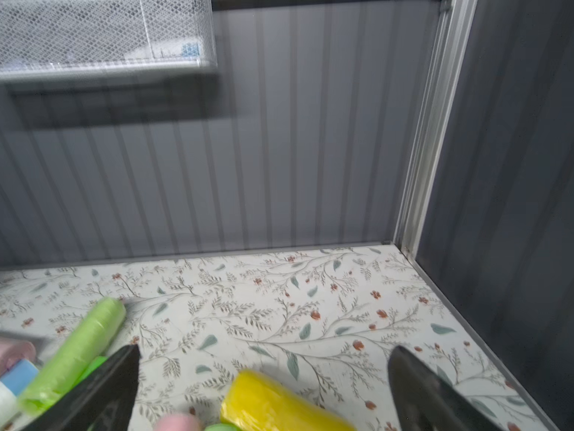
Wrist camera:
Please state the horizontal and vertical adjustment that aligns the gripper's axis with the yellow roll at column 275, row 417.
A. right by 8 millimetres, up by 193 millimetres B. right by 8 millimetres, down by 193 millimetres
B
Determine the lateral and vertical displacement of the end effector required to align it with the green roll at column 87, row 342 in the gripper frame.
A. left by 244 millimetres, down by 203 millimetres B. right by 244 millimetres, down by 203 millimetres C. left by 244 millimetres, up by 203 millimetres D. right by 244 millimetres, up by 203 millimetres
A
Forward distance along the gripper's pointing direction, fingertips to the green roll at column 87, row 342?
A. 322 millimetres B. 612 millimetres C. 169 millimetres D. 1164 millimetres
C
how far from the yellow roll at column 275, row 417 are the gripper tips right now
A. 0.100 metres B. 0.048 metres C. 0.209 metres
C
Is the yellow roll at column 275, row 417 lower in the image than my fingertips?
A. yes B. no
A
